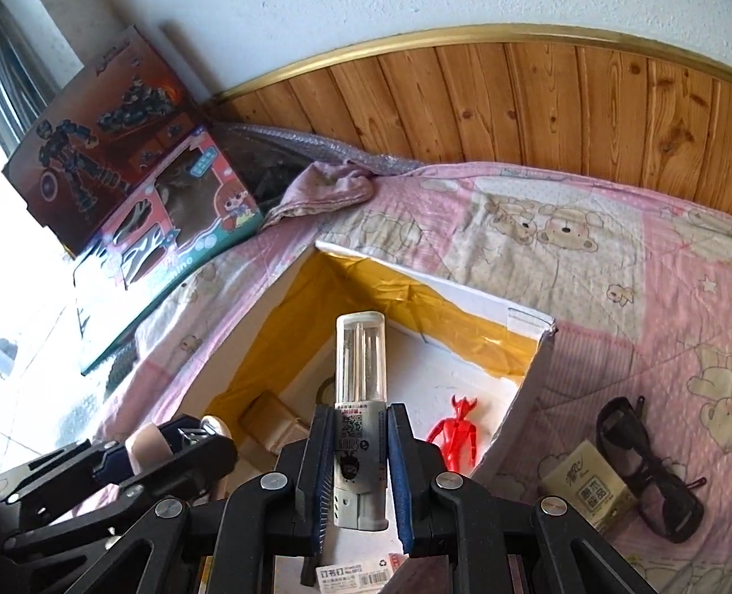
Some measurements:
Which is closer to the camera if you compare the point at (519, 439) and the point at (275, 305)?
The point at (519, 439)
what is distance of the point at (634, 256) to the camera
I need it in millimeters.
318 mm
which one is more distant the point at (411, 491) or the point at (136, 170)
The point at (136, 170)
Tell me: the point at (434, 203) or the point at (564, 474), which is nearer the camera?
The point at (564, 474)
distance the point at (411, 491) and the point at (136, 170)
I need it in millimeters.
790 mm
